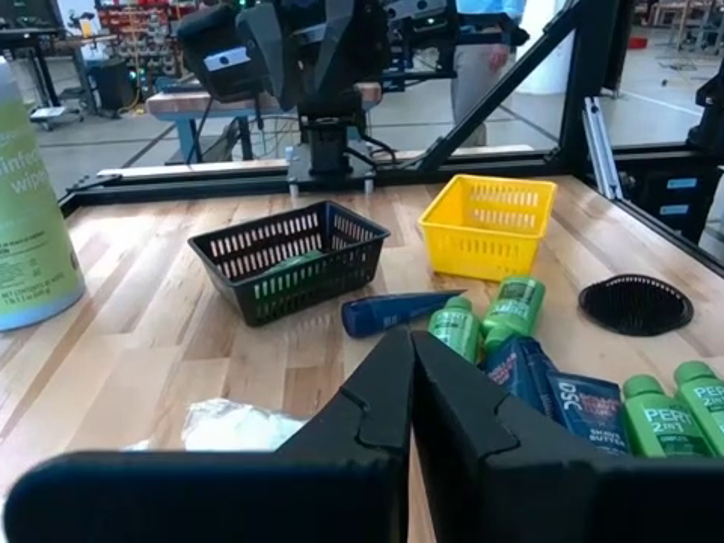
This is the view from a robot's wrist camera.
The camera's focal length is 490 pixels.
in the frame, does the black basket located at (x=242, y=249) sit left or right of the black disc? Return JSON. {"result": "left"}
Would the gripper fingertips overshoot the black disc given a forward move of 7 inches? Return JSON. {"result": false}
